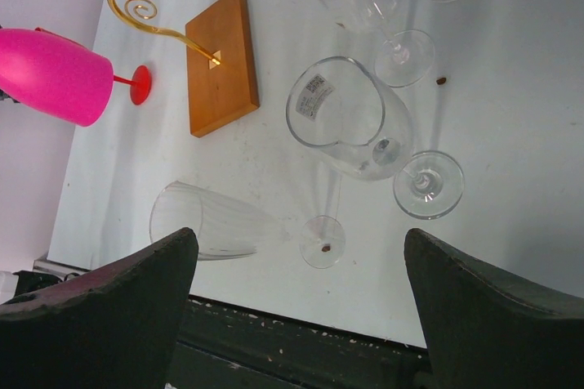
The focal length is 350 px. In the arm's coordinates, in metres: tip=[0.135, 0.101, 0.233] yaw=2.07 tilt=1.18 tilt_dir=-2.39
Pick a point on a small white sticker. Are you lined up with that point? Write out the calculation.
Small white sticker: at (318, 88)
Spot straight below the gripper: (429, 258)
Gap right in the picture: about -0.003 m
Gap up in the picture: about 0.084 m
Picture right, in the arm's axes = (cos(yaw), sin(yaw)) = (cos(2.07), sin(2.07)) = (-0.479, 0.878)
Picture up, in the arm's axes = (-sin(yaw), cos(yaw)) = (-0.878, -0.479)
Move = gap right * picture right + gap up * picture up = -0.003 * (-0.479, 0.878) + 0.084 * (-0.878, -0.479) = (-0.072, -0.043) m
Target = tip + move = (0.135, 0.101) + (-0.072, -0.043) = (0.063, 0.058) m
Distance to move = sqrt((-0.072)^2 + (-0.043)^2) = 0.084 m
Lined up (within 0.02 m)? 0.084 >= 0.02, so no
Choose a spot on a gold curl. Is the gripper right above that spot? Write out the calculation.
Gold curl: at (128, 19)
Spot straight below the gripper: (429, 258)
Gap right in the picture: about -0.304 m
Gap up in the picture: about 0.303 m
Picture right, in the arm's axes = (cos(yaw), sin(yaw)) = (cos(2.07), sin(2.07)) = (-0.479, 0.878)
Picture up, in the arm's axes = (-sin(yaw), cos(yaw)) = (-0.878, -0.479)
Move = gap right * picture right + gap up * picture up = -0.304 * (-0.479, 0.878) + 0.303 * (-0.878, -0.479) = (-0.120, -0.412) m
Target = tip + move = (0.135, 0.101) + (-0.120, -0.412) = (0.015, -0.311) m
Distance to move = sqrt((-0.120)^2 + (-0.412)^2) = 0.429 m
Lined up (within 0.02 m)? 0.429 >= 0.02, so no
